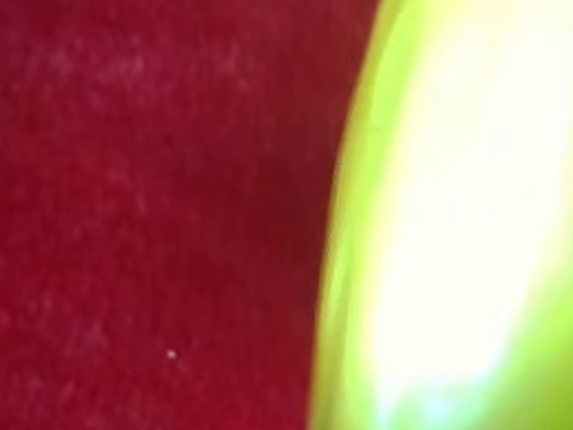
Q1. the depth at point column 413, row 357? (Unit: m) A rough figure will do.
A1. Approximately 0.09 m.

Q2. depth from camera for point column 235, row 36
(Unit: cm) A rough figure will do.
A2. Its depth is about 19 cm.

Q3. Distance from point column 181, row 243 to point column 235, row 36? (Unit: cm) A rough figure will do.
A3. It comes to 3 cm.

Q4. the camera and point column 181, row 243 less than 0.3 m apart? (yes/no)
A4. yes

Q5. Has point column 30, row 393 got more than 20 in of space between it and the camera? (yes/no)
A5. no

